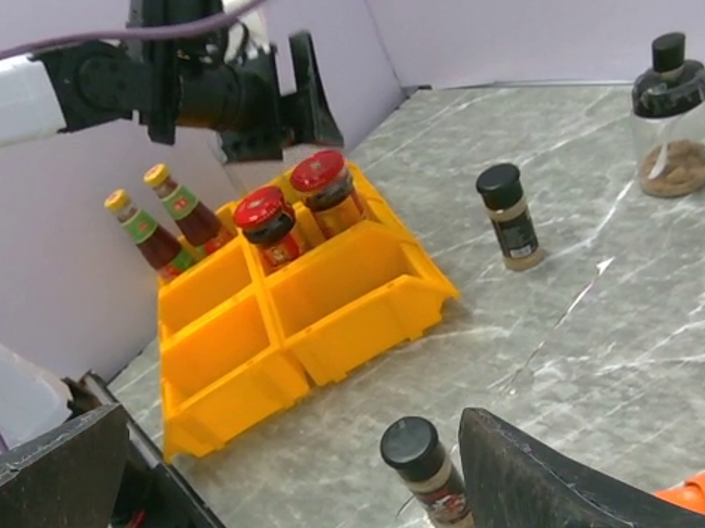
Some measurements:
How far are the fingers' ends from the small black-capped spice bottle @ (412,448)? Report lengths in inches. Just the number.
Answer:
9.9
